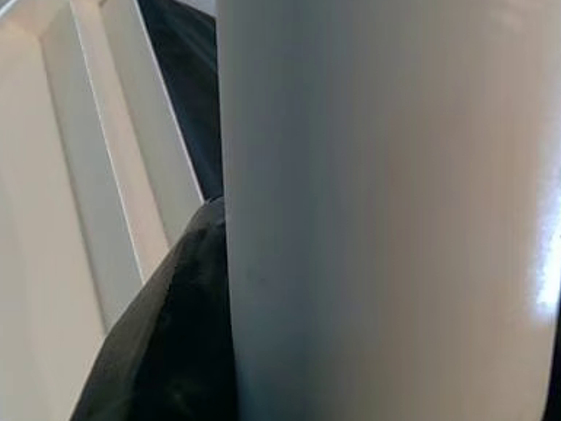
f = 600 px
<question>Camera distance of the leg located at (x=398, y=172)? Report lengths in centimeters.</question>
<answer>5.2 centimeters</answer>
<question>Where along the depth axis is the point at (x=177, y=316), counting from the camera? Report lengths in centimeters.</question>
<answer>6.5 centimeters</answer>
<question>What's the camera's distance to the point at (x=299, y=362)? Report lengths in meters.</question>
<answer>0.057 meters</answer>
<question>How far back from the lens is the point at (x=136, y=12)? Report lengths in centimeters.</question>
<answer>50.5 centimeters</answer>
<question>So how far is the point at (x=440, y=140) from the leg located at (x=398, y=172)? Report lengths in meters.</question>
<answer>0.005 meters</answer>
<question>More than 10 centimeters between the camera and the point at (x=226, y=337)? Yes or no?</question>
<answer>no</answer>
